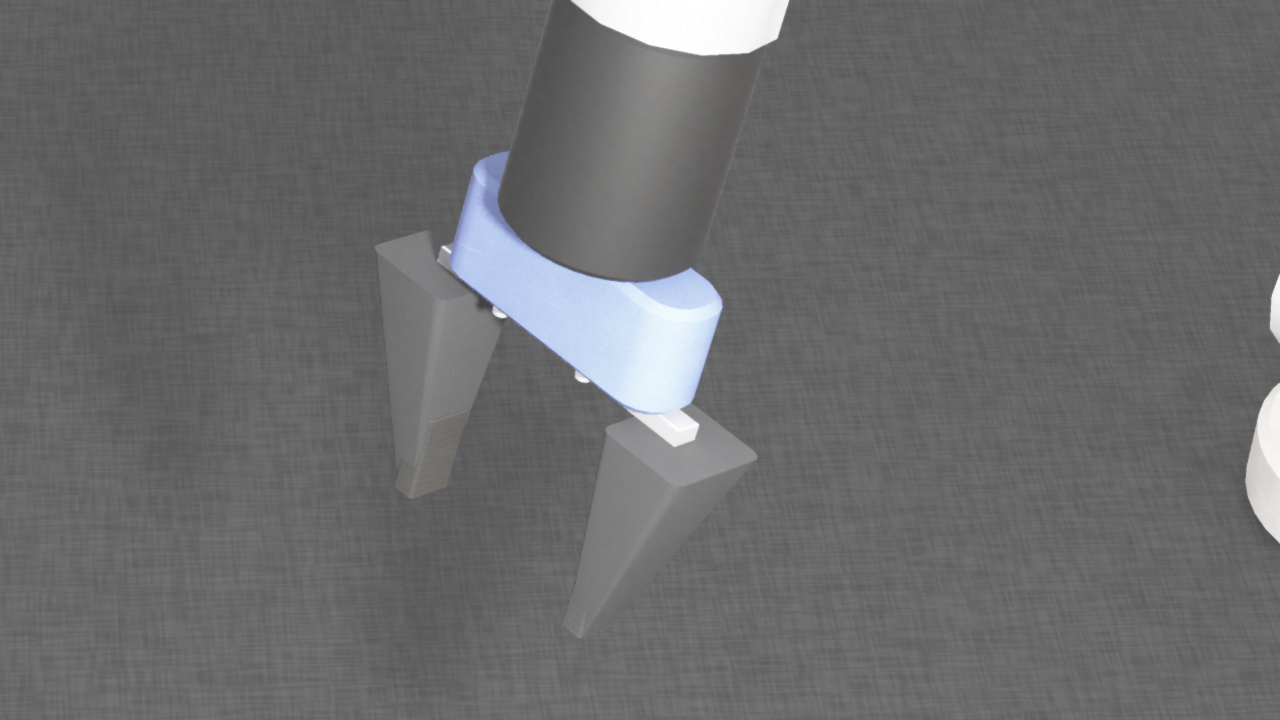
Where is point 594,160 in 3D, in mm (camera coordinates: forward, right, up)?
(1152, -12, 53)

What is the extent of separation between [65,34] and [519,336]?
0.901ft

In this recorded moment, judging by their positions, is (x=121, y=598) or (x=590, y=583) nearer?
(x=590, y=583)

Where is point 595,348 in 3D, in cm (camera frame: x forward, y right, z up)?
(118.7, -1.2, 0.3)

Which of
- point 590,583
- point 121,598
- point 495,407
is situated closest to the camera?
point 590,583

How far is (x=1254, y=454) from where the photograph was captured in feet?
5.59

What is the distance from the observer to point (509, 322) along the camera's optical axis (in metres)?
1.76

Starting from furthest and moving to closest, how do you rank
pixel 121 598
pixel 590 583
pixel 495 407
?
pixel 495 407 > pixel 121 598 > pixel 590 583

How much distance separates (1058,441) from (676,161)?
0.61 m

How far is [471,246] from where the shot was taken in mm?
1212

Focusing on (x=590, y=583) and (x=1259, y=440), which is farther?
(x=1259, y=440)

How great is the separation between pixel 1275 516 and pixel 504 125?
38.7 centimetres

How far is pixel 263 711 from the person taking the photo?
5.176 feet

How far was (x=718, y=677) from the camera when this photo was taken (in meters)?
1.61

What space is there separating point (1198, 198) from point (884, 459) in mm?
235

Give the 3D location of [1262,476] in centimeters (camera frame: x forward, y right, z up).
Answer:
(169.3, 24.2, -4.5)

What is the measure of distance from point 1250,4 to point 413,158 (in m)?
0.41

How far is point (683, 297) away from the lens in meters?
1.18

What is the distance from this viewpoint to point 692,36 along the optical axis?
3.702ft

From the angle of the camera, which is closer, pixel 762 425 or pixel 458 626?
pixel 458 626

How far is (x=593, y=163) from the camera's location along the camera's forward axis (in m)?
1.15

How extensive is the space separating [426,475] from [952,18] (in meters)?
0.75

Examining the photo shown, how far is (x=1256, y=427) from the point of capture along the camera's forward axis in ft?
5.61
